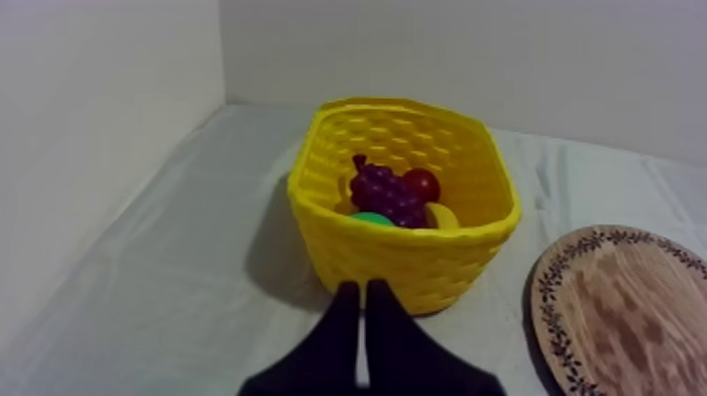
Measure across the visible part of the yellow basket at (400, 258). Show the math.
Physical size ≈ 18.6 cm
Edge pixels: (290, 172), (510, 234)
Apparent size = √((510 - 290)² + (234 - 172)²) = 229 px
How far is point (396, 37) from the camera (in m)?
0.629
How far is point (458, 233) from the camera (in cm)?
28.7
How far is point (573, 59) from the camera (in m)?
0.591
